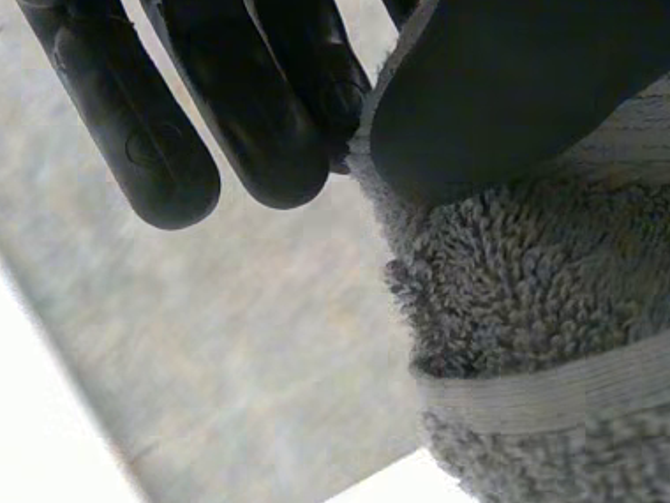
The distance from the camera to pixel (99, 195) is 68 centimeters.
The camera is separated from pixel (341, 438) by 71 centimeters.
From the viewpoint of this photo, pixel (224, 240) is 69 centimeters away.
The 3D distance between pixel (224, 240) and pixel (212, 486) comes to 25 centimeters.
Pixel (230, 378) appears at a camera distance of 70 centimeters.
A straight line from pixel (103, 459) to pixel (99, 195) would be 26 centimeters long.
